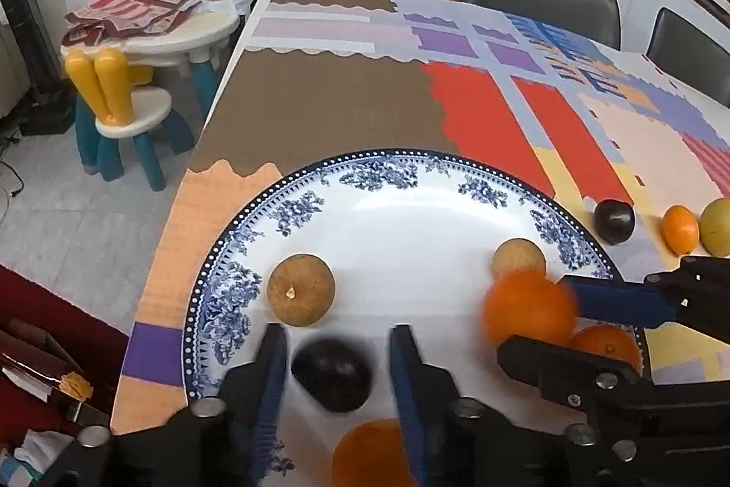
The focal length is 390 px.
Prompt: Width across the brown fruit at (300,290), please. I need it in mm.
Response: Maybe 26 mm.

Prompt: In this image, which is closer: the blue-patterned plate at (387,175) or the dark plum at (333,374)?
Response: The closer one is the dark plum.

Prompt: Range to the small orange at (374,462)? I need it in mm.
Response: Roughly 103 mm.

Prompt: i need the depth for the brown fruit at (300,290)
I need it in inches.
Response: The camera is 5.7 in from the brown fruit at (300,290).

